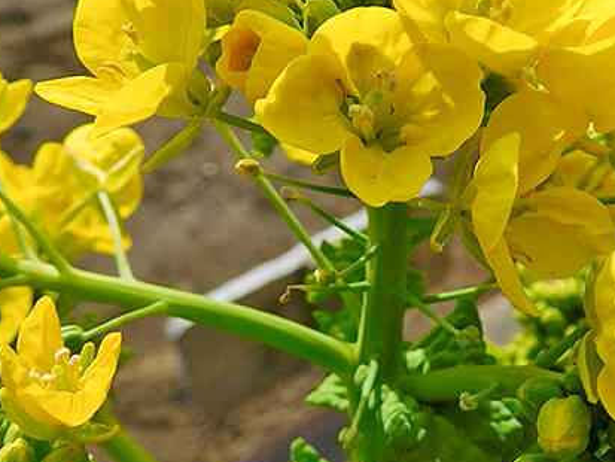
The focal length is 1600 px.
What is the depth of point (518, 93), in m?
0.119
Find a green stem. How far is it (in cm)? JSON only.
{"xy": [192, 310], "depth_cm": 13.9}
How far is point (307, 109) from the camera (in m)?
0.118
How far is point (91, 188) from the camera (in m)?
0.159
